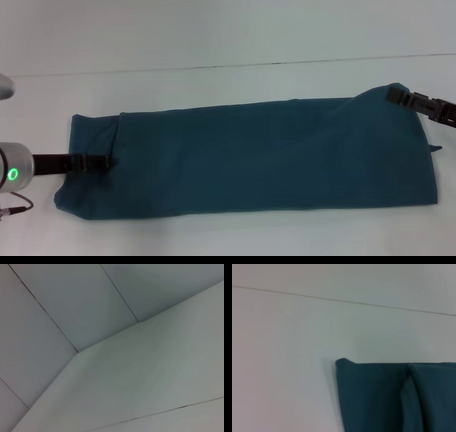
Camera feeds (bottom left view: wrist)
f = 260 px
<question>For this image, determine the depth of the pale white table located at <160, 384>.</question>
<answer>56.6 cm.</answer>
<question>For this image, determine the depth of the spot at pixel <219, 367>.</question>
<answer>48.3 cm.</answer>
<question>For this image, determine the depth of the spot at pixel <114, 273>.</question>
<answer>102.8 cm.</answer>
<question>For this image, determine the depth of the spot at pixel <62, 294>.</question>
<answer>119.4 cm.</answer>
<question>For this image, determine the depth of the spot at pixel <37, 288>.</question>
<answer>123.4 cm.</answer>
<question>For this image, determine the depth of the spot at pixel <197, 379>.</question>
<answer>49.6 cm.</answer>
